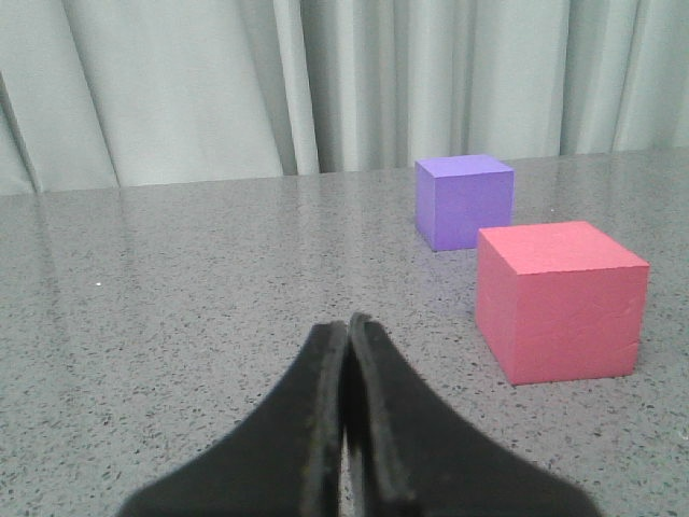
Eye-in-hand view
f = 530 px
depth reading for point (182, 32):
59cm.
nearest pick (point (560, 95), point (40, 380)):
Point (40, 380).
lens-to-point (13, 151) distance:
62cm.
point (178, 323) range from camera:
33cm.
